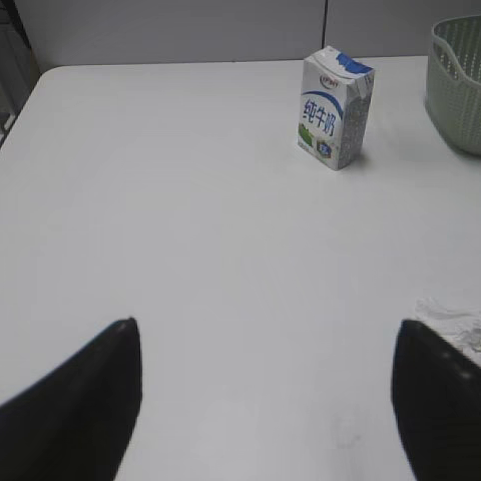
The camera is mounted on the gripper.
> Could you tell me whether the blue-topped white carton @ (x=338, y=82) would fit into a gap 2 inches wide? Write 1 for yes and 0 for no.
0
